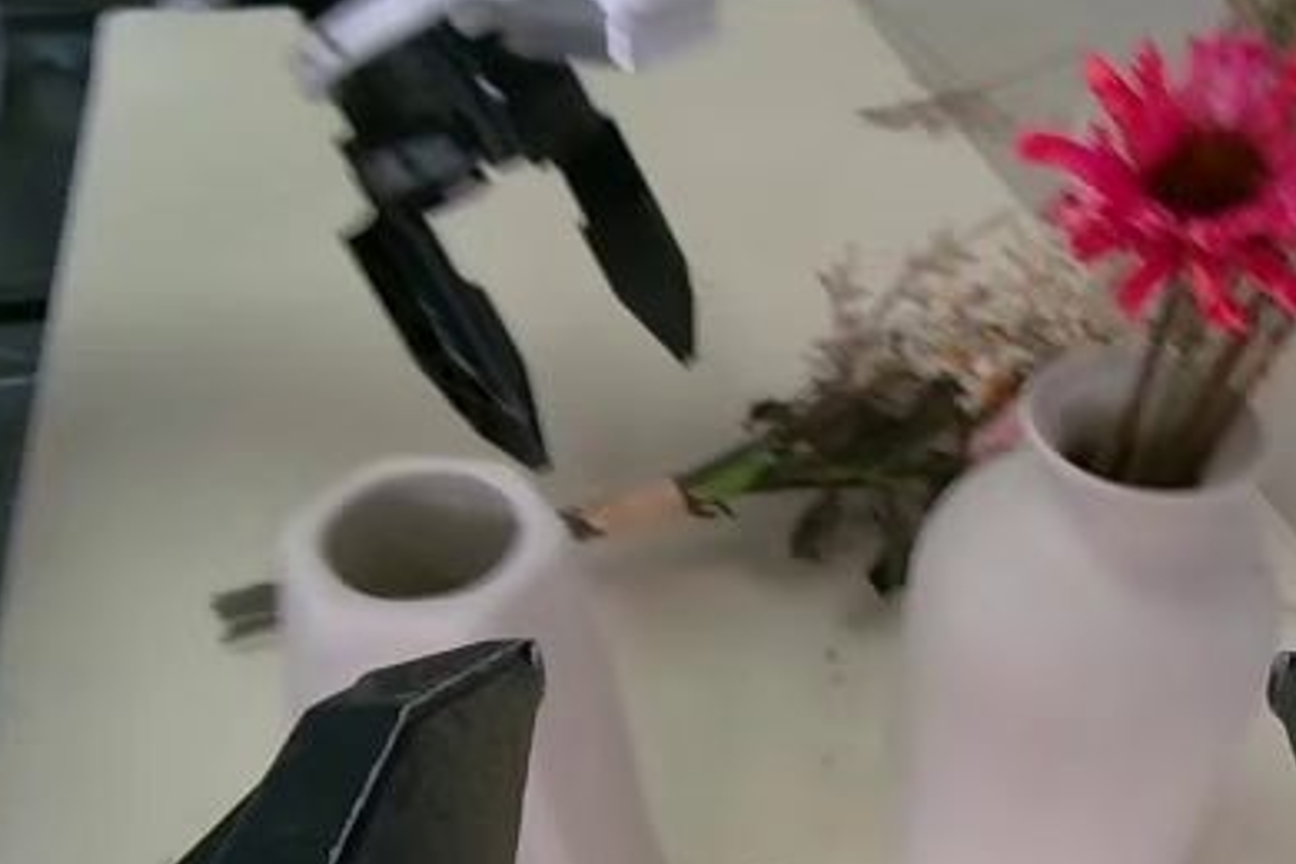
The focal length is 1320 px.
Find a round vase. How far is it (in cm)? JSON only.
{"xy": [1091, 616], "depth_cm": 24.1}
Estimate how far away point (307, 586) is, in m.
0.197
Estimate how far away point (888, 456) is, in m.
0.369
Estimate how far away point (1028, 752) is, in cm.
25.9
